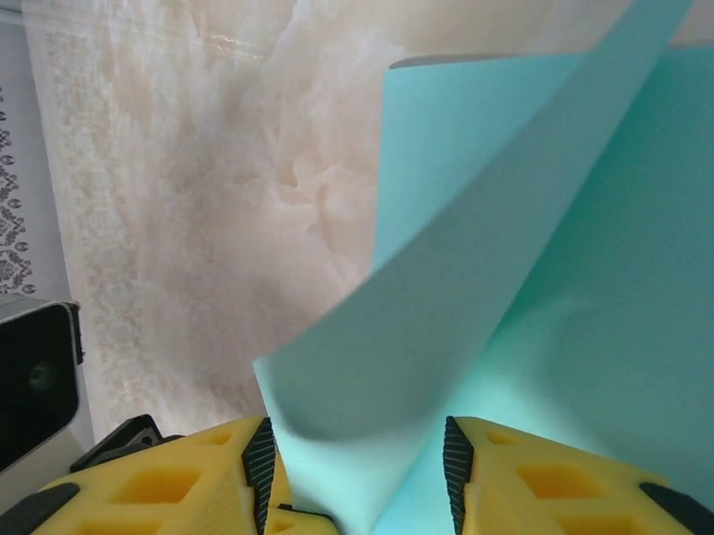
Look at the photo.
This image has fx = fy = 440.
What depth would a depth sensor at the camera report for the surface at 276,281? Use a full sentence.
Answer: From the viewpoint of this photo, the surface at 276,281 is 18 centimetres away.
Which lies at the greater depth: the surface at 333,401 or the surface at 268,203? Use a full sentence.
Answer: Of the surface at 333,401 and the surface at 268,203, the more distant from the viewpoint is the surface at 268,203.
Need depth of the surface at 180,220 from the camera. Use a full sentence.
Answer: The surface at 180,220 appears at a camera distance of 25 centimetres.
The surface at 199,140 and the surface at 542,153: which is further from the camera? Use a full sentence.
Answer: Seen from the camera, of the surface at 199,140 and the surface at 542,153 the further one is the surface at 199,140.
Please tell me the depth of the surface at 186,351 as seen from the camera. Use a full sentence.
Answer: Along the camera's viewing axis, the surface at 186,351 is 27 centimetres out.
How long would a straight line from the surface at 180,220 to the surface at 186,351 be? Use a full sentence.
Answer: The Euclidean distance from the surface at 180,220 to the surface at 186,351 measures 8 centimetres.
Distance of the surface at 199,140 relative to the surface at 333,401? Use a full sentence.
Answer: The actual distance between the surface at 333,401 and the surface at 199,140 is close to 17 centimetres.
